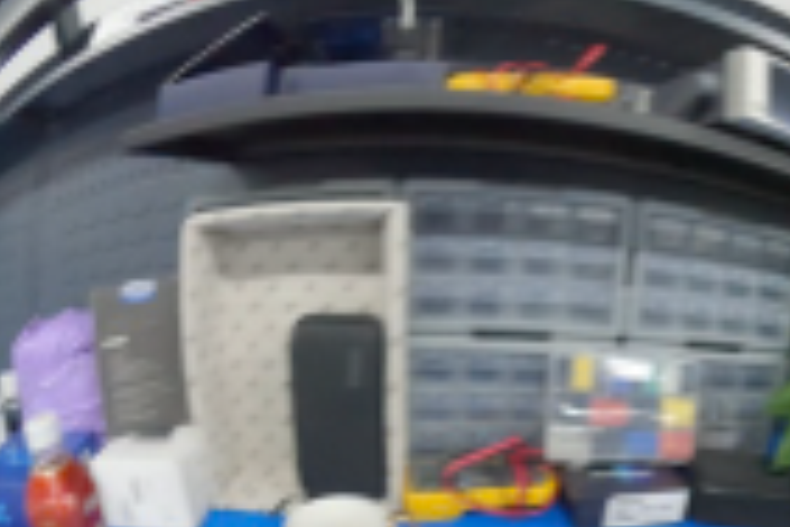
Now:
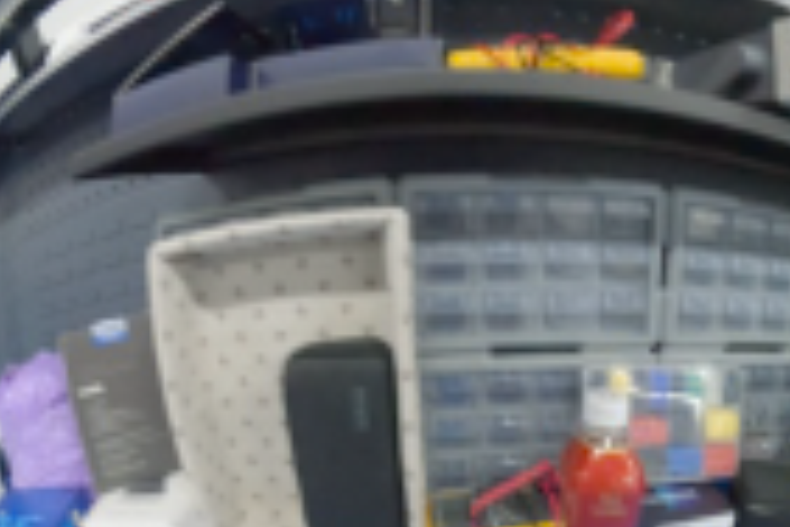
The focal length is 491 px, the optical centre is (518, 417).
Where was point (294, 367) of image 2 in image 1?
[299, 331]
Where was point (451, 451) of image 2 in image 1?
[431, 422]
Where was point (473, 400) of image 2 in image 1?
[454, 377]
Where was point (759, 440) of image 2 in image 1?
[719, 433]
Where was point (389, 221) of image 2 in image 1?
[390, 211]
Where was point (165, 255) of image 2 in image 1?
[198, 226]
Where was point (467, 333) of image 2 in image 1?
[452, 317]
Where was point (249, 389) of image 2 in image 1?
[257, 353]
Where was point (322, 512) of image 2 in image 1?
[313, 460]
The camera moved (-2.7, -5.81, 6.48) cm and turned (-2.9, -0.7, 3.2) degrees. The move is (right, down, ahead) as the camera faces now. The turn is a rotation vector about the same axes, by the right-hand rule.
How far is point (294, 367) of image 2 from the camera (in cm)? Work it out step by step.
Match in image 1: (299, 331)
Lens distortion: too large to triangulate
Depth by eye ≈ 40.1 cm
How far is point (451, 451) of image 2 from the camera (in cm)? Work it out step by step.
Match in image 1: (431, 422)
Lens distortion: small
With the camera's turn undone = (431, 422) rotated by (2.9, 0.7, -3.2) degrees = (437, 402)
Shift in y = 402 - 451 = -49 px
Pixels from centre = 402 - 417 = -15 px
Depth = (focal length * move down - pixels from centre * move ahead) / shift = (491 * (-5.81) - (-15) * 6.48) / (-49) = (-2852.71 - (-97.2)) / (-49) = -2755.51 / (-49) = 56.2 cm
